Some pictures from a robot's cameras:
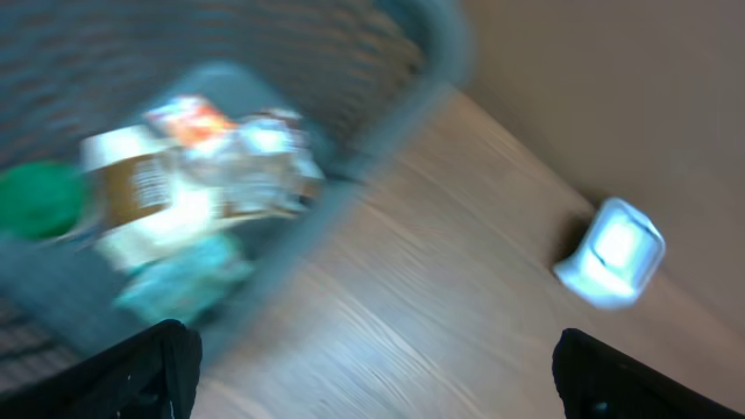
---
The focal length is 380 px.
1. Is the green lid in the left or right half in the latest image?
left
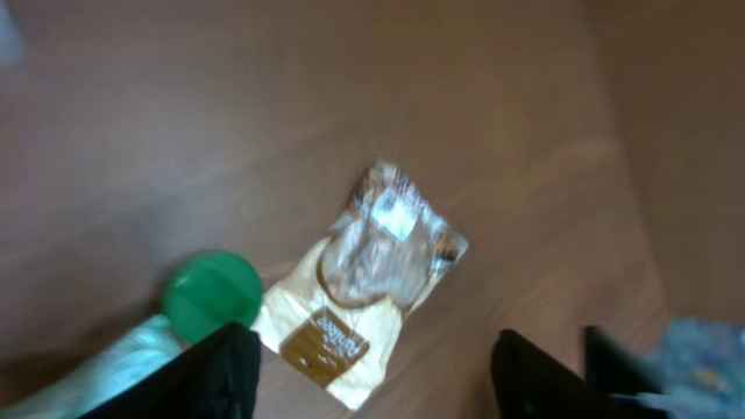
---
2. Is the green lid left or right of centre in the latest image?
left
